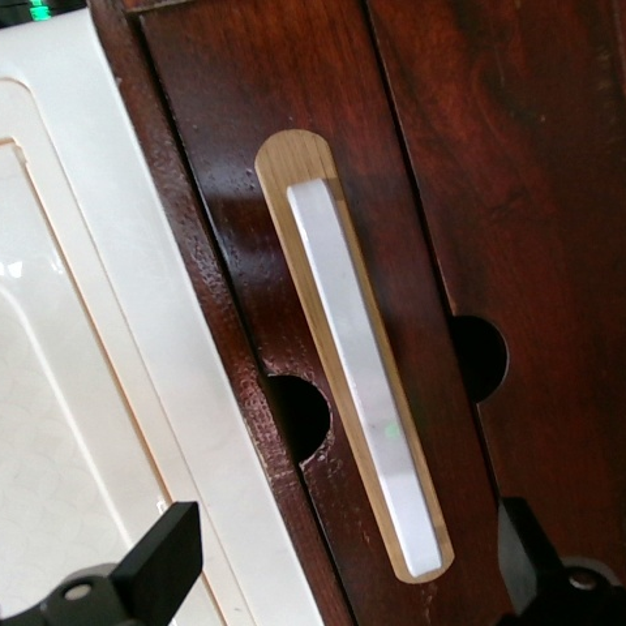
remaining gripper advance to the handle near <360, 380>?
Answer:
About 1.0 in.
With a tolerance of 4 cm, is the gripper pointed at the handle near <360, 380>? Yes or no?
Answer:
Yes.
